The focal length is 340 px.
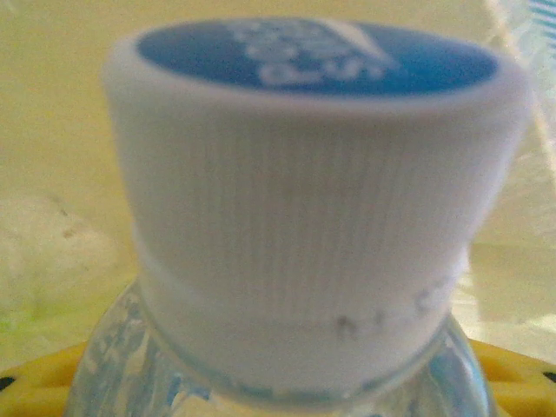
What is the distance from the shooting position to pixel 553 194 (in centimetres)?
45.0

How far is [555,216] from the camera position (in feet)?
1.518

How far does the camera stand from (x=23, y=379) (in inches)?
2.39

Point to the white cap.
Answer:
[304,217]

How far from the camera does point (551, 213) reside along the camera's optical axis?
463mm

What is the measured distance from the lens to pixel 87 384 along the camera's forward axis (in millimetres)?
61

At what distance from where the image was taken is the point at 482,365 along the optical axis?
64mm

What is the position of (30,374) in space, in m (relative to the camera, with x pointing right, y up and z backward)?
(-0.045, -0.030, -0.062)

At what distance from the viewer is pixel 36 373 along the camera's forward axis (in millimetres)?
63

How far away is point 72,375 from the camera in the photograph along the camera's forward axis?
0.206 ft

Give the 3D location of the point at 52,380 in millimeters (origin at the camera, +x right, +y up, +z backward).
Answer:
(-40, -31, -62)
